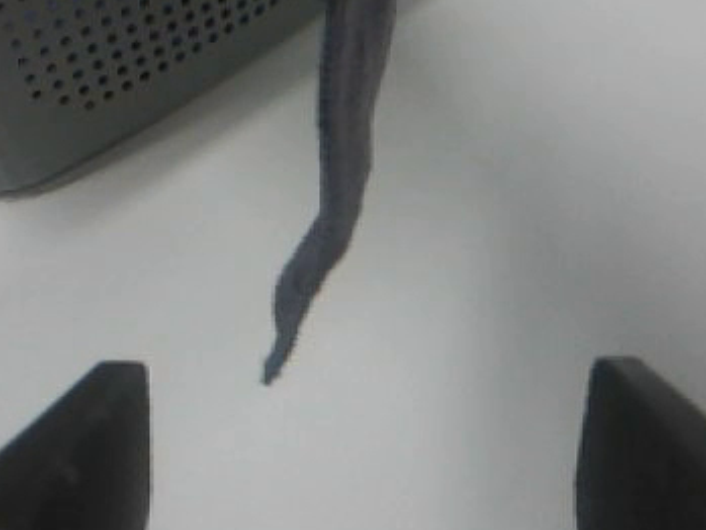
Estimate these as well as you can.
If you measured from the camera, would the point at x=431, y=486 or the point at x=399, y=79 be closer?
point at x=431, y=486

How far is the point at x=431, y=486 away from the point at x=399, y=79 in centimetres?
21.0

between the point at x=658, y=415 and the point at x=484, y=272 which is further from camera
point at x=484, y=272

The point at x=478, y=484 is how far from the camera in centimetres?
37.8

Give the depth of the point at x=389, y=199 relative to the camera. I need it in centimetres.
45.6

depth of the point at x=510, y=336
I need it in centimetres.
41.3

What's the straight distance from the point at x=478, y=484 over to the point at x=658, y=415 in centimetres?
28.4

